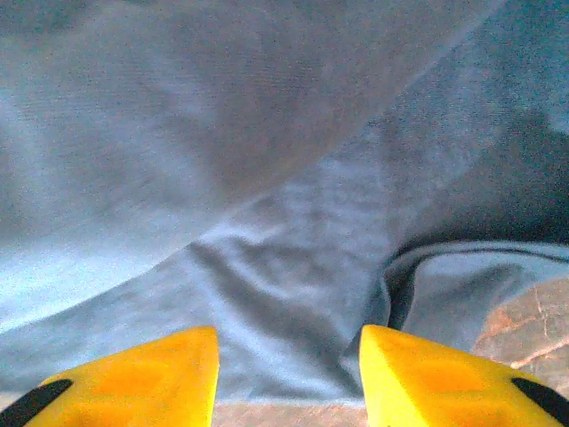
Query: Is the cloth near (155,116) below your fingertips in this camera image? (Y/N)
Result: N
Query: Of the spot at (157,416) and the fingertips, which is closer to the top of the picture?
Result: the fingertips
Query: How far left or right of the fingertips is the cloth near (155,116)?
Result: 4.8 cm to the left
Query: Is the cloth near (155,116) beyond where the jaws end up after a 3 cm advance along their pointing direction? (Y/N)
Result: Y
